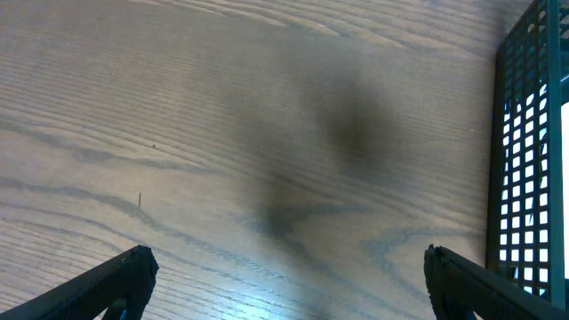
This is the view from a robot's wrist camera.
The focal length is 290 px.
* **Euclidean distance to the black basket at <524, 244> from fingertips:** 194 mm
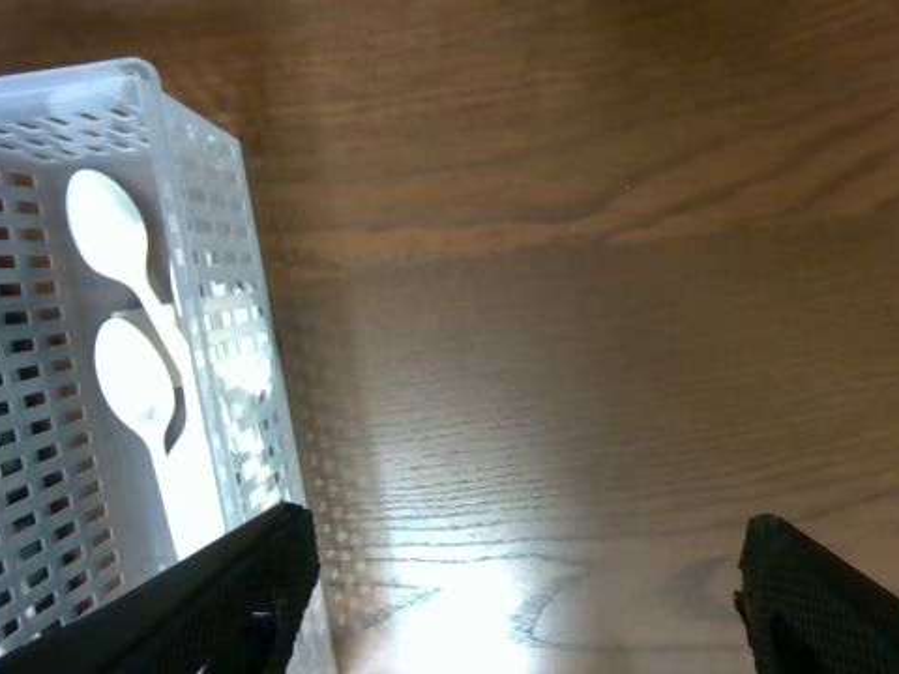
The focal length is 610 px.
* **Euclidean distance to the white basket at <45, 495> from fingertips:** 308 mm
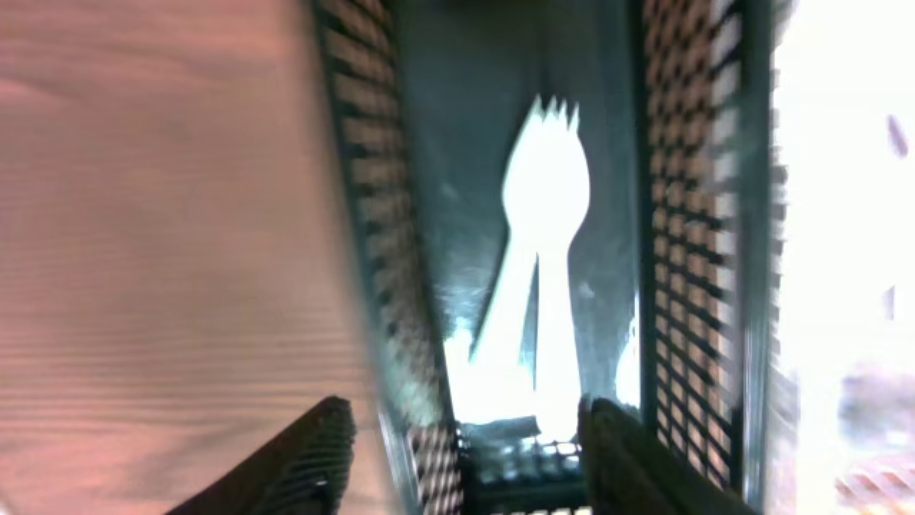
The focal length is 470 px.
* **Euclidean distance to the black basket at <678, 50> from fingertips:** 159 mm
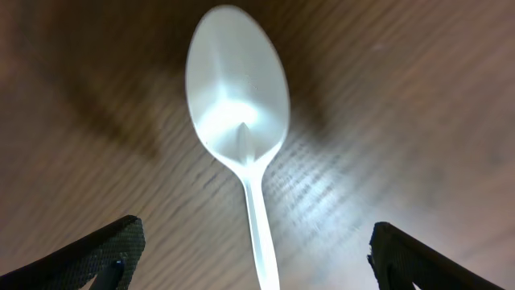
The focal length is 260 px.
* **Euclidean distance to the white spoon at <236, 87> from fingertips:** 57 mm
